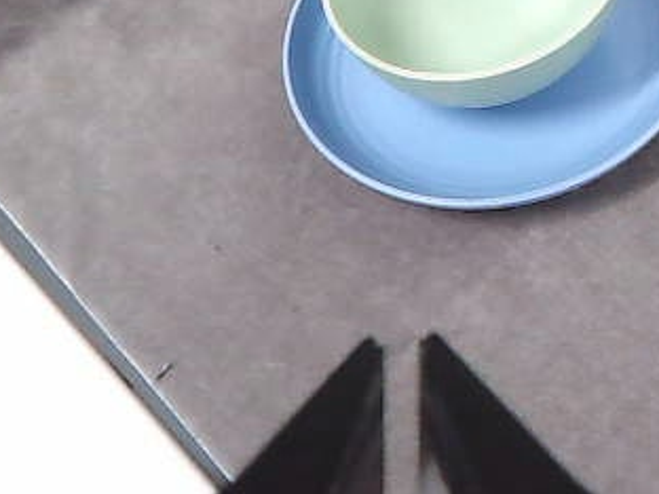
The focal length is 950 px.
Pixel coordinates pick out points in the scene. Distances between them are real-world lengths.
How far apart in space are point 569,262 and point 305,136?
5.68 inches

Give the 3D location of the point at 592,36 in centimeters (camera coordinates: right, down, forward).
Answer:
(10.9, -8.7, 38.3)

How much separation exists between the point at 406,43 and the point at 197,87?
0.382 feet

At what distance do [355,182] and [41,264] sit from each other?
6.22 inches

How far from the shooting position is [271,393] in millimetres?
404

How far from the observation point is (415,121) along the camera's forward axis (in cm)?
43.4

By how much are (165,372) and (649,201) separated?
0.218 metres

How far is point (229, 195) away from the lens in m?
0.456

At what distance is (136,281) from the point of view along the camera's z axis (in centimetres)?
44.8

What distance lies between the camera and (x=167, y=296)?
17.31 inches

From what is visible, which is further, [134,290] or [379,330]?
[134,290]

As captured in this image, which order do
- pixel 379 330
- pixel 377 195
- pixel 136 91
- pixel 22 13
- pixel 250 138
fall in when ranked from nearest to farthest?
pixel 379 330, pixel 377 195, pixel 250 138, pixel 136 91, pixel 22 13

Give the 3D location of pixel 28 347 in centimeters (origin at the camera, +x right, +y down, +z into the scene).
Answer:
(-13.5, 4.4, 44.9)

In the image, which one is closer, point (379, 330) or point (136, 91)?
point (379, 330)

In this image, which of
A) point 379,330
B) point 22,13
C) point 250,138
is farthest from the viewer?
point 22,13

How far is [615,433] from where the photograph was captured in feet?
1.161

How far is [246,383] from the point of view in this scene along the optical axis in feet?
1.344

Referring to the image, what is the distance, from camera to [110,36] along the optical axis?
0.526 metres

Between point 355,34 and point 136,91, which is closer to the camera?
point 355,34

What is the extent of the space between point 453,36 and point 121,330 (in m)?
0.204

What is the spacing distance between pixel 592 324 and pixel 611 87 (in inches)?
4.26

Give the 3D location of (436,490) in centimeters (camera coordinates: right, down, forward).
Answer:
(1.2, 2.6, 10.7)

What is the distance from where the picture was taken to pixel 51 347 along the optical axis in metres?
0.445
